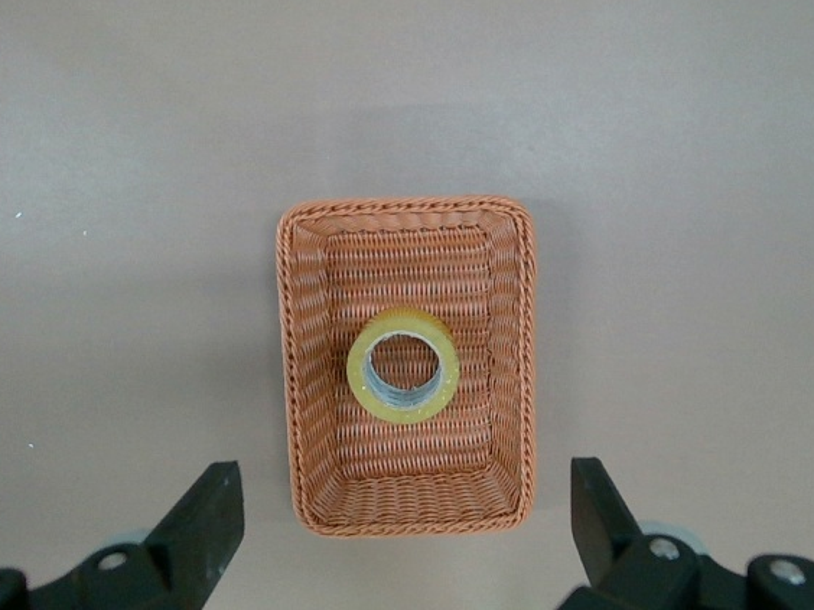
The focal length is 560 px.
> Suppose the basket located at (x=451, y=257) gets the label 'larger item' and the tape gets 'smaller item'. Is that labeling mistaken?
No
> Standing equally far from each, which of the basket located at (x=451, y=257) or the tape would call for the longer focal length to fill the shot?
The tape
